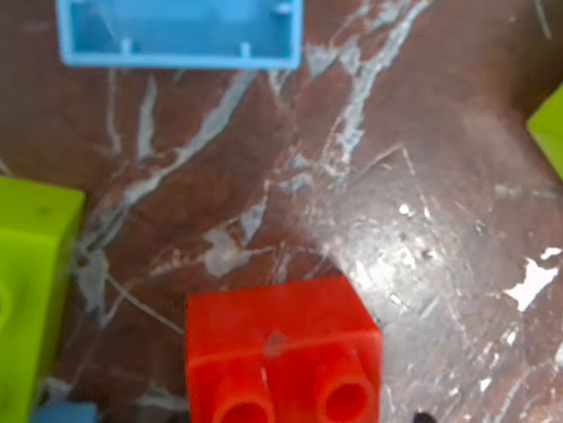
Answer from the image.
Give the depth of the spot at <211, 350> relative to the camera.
~78mm

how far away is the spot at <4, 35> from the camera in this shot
~72mm

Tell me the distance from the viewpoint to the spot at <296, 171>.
~88mm

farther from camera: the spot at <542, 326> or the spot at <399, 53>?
The spot at <542, 326>

